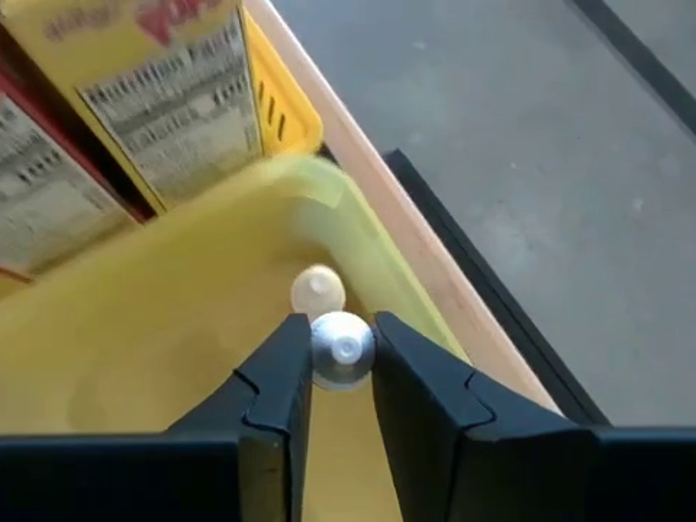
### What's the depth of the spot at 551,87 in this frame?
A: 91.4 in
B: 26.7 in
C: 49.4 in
C

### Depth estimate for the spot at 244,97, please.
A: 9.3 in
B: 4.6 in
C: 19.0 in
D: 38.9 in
B

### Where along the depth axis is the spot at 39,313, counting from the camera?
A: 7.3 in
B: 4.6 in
B

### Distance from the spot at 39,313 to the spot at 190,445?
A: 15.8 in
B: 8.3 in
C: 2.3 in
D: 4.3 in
D

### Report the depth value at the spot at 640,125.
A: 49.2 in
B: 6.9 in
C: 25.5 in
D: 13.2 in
A

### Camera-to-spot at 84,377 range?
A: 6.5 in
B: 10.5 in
A

